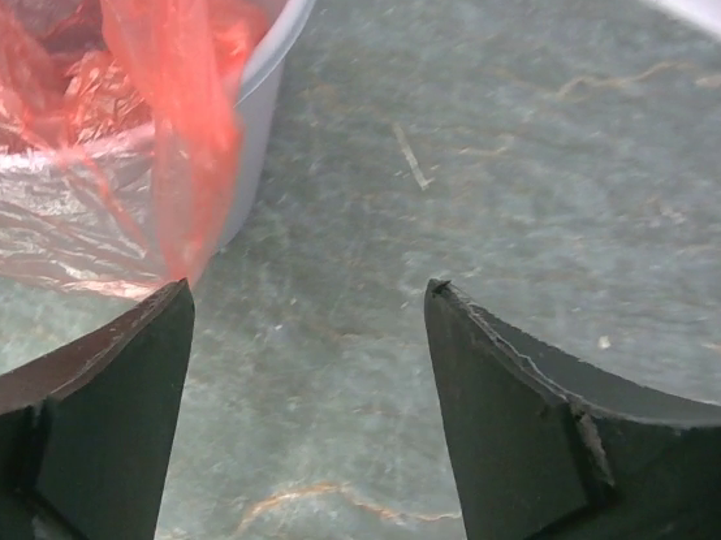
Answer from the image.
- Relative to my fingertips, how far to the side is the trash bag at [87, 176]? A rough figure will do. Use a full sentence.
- In the left-right direction, the trash bag is displaced from the claw by 8 centimeters left.
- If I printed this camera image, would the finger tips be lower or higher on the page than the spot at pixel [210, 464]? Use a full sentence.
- In the camera image, the finger tips appear higher than the spot at pixel [210, 464].
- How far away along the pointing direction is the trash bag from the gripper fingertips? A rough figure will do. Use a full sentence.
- The approach depth from the fingertips to the trash bag is about 6 centimeters.
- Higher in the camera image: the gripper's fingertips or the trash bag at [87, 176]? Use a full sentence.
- In the camera image, the trash bag at [87, 176] appears higher than the gripper's fingertips.
